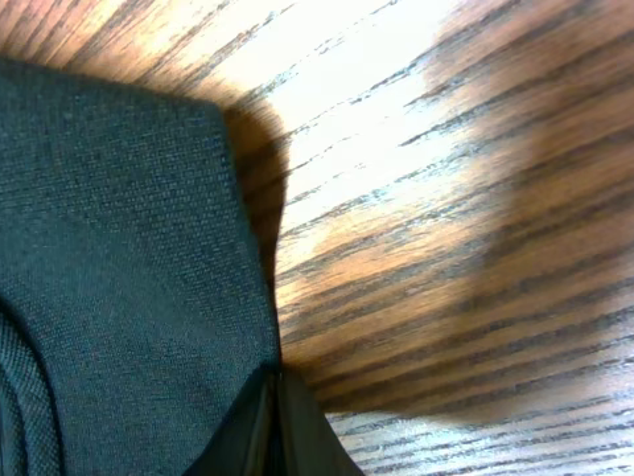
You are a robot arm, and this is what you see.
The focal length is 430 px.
> From the camera, how far is the point at (276, 386)?
[A] 16.9 centimeters [B] 11.8 centimeters [C] 8.2 centimeters [D] 5.7 centimeters
[C] 8.2 centimeters
> Which is nearer to us in this shot, the point at (194, 426) or the point at (445, 295)?
[A] the point at (194, 426) [B] the point at (445, 295)
[B] the point at (445, 295)
> How far away from the viewer does the point at (64, 81) sit?
[A] 3.9 centimeters [B] 15.7 centimeters [C] 31.6 centimeters [D] 7.8 centimeters
[D] 7.8 centimeters
> Which of these is closer to the viewer: the point at (171, 122) or the point at (38, 389)?
[A] the point at (38, 389) [B] the point at (171, 122)
[B] the point at (171, 122)
> What's the depth to the point at (130, 302)?
[A] 26.4 centimeters [B] 9.1 centimeters [C] 44.8 centimeters [D] 15.5 centimeters
[B] 9.1 centimeters
> dist the point at (171, 122) to the point at (130, 302)?
[A] 6.6 centimeters [B] 16.3 centimeters [C] 4.2 centimeters [D] 10.3 centimeters
[C] 4.2 centimeters
